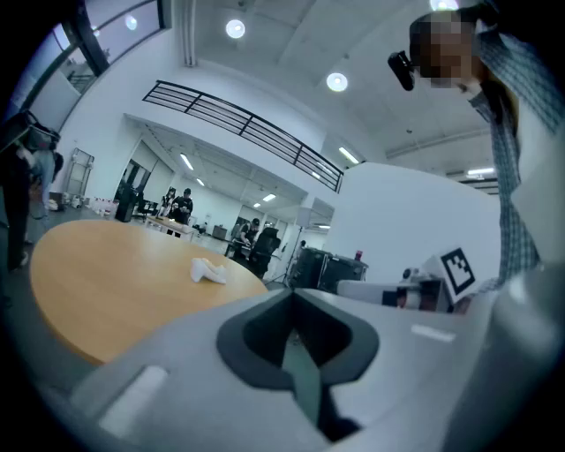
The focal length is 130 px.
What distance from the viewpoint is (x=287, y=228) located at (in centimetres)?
502.2

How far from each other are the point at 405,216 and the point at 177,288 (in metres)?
2.839

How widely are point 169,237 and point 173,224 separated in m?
2.071

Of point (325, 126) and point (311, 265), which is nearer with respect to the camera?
point (311, 265)

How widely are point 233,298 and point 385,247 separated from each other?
8.108 feet

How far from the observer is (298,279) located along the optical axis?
2.401 metres

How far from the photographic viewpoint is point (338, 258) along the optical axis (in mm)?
1744

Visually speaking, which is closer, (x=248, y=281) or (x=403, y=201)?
(x=248, y=281)

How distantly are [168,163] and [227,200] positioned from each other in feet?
8.657

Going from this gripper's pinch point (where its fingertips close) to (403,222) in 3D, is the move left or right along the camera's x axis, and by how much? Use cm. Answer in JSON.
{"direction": "right", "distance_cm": 201.3}

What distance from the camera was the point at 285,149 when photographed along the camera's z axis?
289.4cm

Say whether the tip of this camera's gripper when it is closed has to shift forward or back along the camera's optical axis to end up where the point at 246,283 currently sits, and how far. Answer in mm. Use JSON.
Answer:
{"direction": "forward", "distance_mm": 488}

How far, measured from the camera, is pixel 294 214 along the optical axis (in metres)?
4.528

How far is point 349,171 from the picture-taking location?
10.892 ft

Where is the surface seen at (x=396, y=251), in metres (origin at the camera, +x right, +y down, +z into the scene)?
(1.833, 0.445, 1.790)

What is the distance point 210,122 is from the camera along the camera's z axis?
2058mm

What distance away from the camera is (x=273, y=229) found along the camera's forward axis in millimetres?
2126

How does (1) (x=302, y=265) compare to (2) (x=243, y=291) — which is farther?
(1) (x=302, y=265)

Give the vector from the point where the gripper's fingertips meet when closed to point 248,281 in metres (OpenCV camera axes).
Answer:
(-0.196, 0.241, 0.532)

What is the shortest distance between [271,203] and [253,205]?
2.242ft

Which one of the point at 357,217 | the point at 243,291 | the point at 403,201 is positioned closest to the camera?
the point at 243,291

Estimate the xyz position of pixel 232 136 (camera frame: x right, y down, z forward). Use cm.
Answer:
(-103.2, -173.1, 224.4)

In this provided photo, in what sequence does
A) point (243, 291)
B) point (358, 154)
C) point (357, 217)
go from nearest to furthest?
point (243, 291)
point (357, 217)
point (358, 154)

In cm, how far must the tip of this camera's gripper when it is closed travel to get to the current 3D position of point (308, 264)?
241.4

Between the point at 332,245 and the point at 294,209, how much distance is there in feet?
6.463

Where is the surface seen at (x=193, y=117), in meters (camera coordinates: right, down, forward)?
(-1.800, -2.101, 1.895)

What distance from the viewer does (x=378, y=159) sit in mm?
4017
